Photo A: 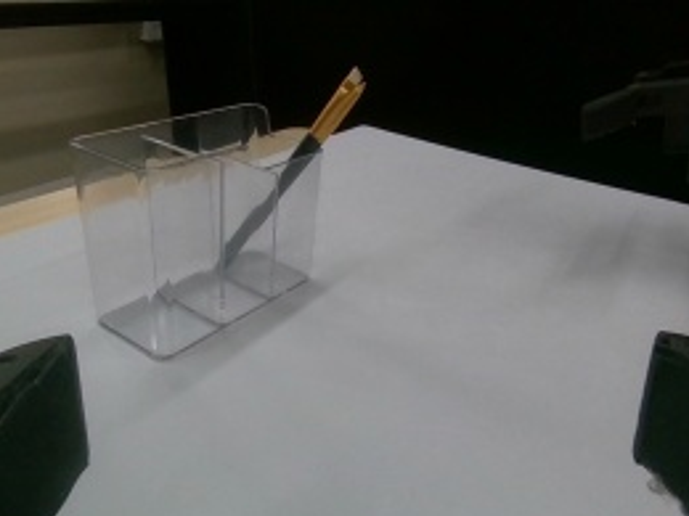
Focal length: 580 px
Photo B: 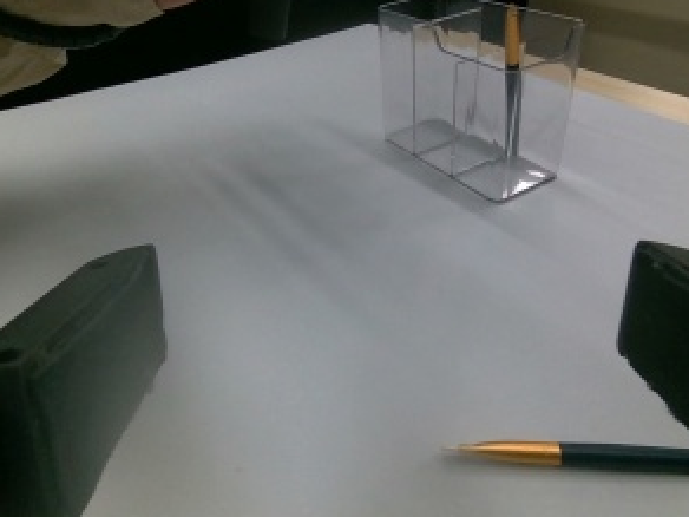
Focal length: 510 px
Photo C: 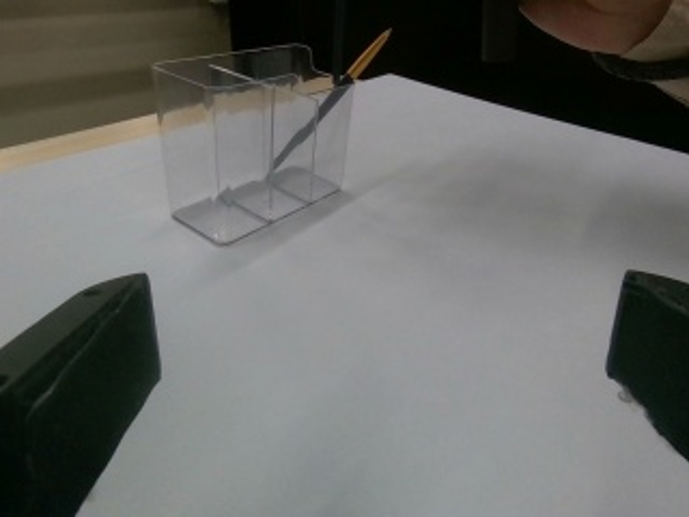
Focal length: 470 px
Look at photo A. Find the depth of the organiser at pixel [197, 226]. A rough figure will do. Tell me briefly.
Somewhere near 272 mm.
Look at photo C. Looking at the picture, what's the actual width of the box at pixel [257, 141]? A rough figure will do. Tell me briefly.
132 mm or so.
